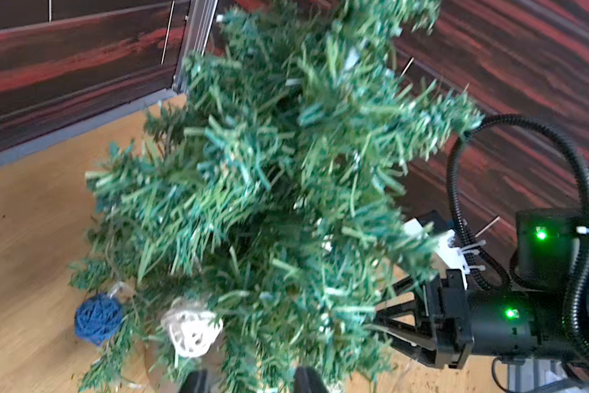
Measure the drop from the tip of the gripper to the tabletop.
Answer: 298 mm
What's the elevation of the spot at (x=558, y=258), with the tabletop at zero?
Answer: 257 mm
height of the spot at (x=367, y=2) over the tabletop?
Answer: 361 mm
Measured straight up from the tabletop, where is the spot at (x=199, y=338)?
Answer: 204 mm
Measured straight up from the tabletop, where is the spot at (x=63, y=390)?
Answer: 0 mm
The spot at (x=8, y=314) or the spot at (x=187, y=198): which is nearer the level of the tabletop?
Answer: the spot at (x=8, y=314)
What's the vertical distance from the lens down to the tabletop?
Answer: 394 mm
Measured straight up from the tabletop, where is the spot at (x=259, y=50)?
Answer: 316 mm
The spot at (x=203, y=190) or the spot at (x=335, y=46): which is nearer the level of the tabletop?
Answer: the spot at (x=203, y=190)
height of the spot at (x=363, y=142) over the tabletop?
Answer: 316 mm
